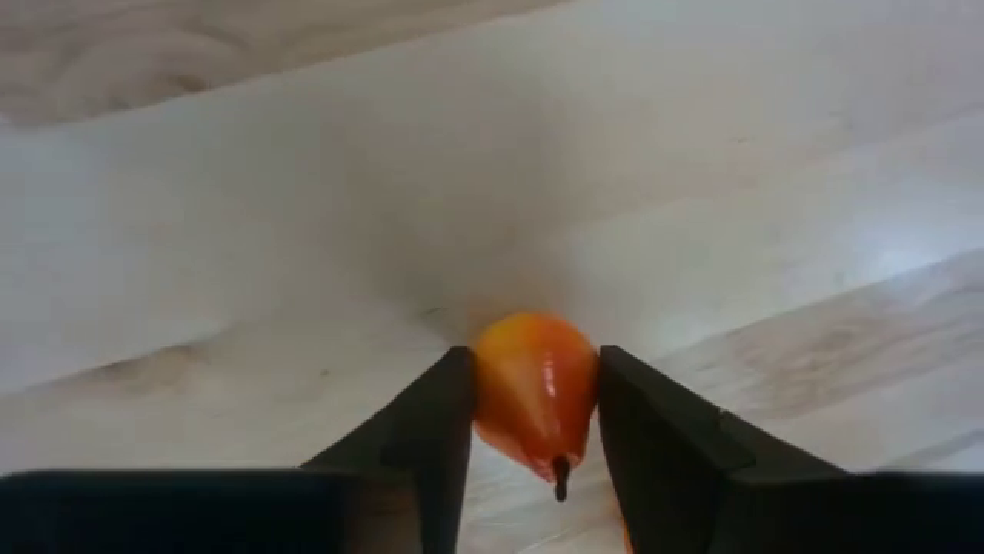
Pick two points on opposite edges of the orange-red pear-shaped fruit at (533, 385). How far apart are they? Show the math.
Real span ~ 2.9 cm
Edges: (529, 466), (538, 314)
Span in the image = sqrt((538 - 529)**2 + (466 - 314)**2) = 152 px
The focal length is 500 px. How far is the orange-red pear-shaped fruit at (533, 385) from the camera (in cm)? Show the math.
Distance from the camera = focal length * real span / span in the image = 500 * 2.9 / 152 = 9.5 cm
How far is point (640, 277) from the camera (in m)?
0.119
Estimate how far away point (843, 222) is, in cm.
12.6
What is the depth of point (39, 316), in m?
0.091
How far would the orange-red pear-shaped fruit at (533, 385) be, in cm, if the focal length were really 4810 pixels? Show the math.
Distance from the camera = focal length * real span / span in the image = 4810 * 2.9 / 152 = 91.8 cm
